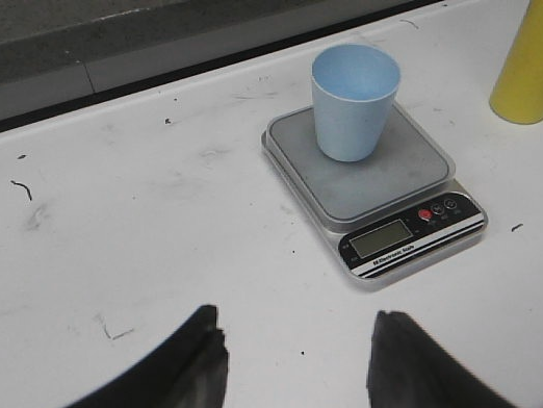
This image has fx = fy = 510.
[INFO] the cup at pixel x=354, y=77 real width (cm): 6.6
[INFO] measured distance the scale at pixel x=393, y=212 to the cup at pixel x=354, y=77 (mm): 127
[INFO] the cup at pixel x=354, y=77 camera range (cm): 45.8
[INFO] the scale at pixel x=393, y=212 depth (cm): 46.3
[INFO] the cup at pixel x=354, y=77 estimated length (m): 0.101
